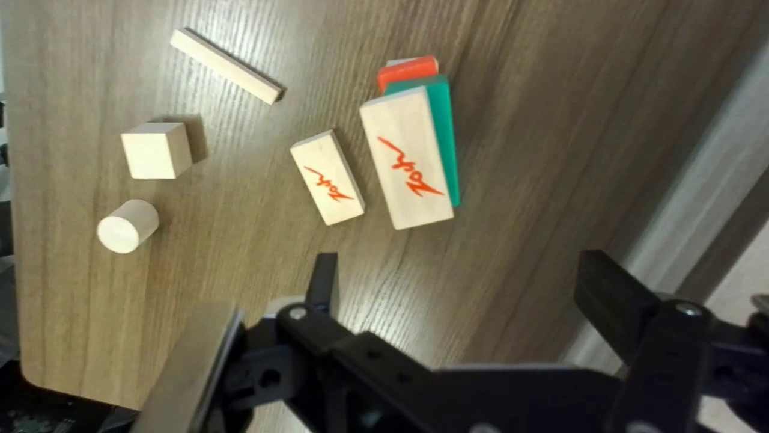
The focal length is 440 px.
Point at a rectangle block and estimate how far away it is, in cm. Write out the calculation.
Pixel: (328, 177)
Edge pixels: (310, 137), (345, 220)
Span in the image = √((345 - 310)² + (220 - 137)²) = 90 px
Physical span ≈ 6.2 cm
Distance from the camera = focal length × physical span / span in the image = 440 × 6.2 / 90 = 30.3 cm
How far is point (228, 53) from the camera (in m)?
0.278
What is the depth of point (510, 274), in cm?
33.8
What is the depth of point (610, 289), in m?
0.139
